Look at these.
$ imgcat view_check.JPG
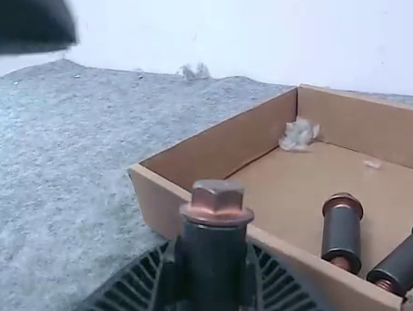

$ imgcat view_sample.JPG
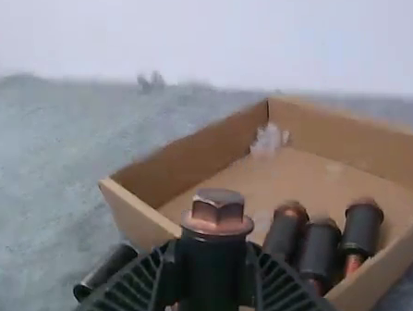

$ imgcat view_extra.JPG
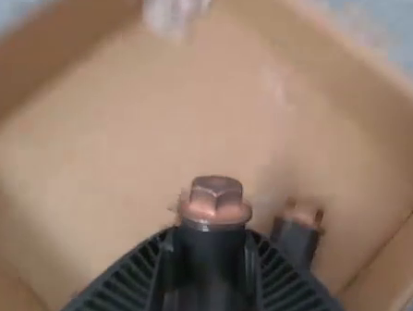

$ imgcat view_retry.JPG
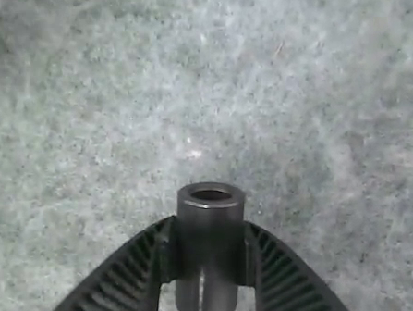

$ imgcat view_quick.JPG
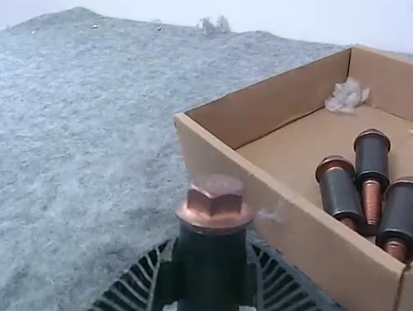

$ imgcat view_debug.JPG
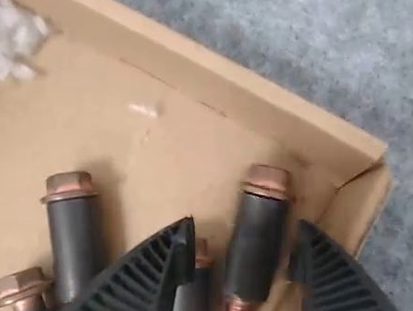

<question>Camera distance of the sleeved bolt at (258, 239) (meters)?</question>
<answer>Around 0.138 metres.</answer>
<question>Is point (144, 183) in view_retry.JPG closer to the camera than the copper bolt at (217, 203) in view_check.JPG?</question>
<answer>No.</answer>
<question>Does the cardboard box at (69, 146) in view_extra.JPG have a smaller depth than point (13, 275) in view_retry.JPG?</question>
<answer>No.</answer>
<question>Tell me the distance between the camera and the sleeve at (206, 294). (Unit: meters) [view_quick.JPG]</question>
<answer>Around 0.111 metres.</answer>
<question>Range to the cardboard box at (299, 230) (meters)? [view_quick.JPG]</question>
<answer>Around 0.170 metres.</answer>
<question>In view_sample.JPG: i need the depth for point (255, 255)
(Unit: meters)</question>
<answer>Around 0.115 metres.</answer>
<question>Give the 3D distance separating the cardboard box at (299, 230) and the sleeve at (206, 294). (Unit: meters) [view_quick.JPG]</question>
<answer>Around 0.071 metres.</answer>
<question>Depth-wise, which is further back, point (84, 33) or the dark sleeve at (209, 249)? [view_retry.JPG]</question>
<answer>Point (84, 33).</answer>
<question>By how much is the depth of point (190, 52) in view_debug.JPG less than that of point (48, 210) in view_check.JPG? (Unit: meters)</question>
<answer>0.151 metres.</answer>
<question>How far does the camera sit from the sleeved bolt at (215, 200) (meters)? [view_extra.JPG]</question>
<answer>Around 0.114 metres.</answer>
